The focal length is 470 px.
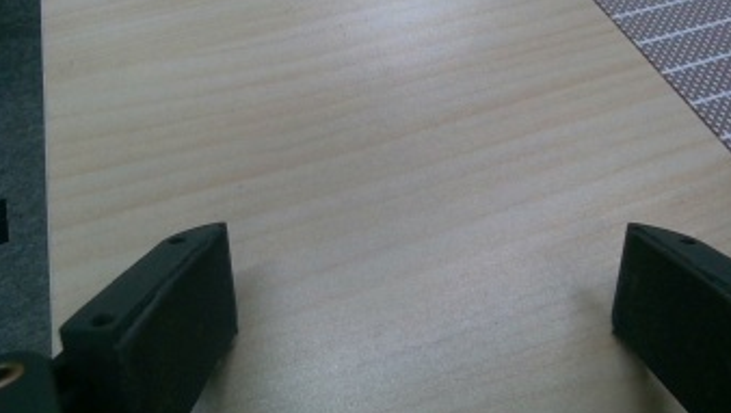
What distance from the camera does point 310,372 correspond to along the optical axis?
3.80 inches

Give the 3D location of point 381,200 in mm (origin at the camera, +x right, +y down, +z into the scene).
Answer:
(4, -2, 117)

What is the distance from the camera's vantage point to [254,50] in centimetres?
14.4

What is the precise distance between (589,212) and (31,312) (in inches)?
38.66

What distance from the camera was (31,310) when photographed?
834 mm

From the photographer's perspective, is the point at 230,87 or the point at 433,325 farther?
the point at 230,87

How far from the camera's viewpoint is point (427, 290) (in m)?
0.105

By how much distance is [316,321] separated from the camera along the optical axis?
102 mm

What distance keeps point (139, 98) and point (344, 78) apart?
5.8cm

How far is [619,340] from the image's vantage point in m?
0.098

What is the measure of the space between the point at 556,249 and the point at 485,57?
0.064m

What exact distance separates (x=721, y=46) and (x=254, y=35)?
144 mm

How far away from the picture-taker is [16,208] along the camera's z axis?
94.0cm

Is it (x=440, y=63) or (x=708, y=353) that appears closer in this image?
(x=708, y=353)

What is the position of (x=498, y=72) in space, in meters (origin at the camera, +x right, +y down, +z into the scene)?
(0.039, -0.039, 0.137)

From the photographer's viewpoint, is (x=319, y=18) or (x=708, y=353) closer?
(x=708, y=353)

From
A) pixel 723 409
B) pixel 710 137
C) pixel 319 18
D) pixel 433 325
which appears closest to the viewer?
pixel 723 409

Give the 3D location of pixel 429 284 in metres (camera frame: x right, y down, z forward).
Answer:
(0.014, 0.018, 0.105)

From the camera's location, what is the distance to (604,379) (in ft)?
0.308

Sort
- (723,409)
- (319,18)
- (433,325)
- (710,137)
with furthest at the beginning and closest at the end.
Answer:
1. (319,18)
2. (710,137)
3. (433,325)
4. (723,409)

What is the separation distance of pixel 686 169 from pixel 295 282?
0.104 meters

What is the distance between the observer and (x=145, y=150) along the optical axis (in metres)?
0.126
